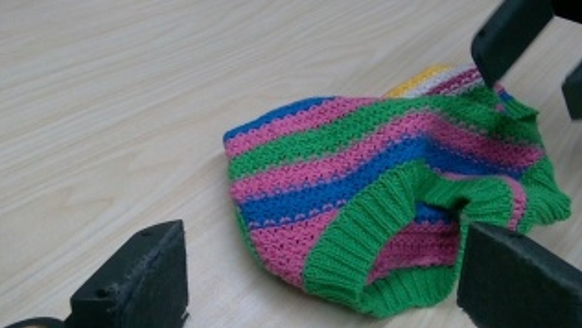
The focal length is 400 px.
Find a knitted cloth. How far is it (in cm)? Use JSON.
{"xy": [365, 175], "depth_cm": 16.8}
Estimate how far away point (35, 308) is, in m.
0.159
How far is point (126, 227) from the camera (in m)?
0.188
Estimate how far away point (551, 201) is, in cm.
17.0
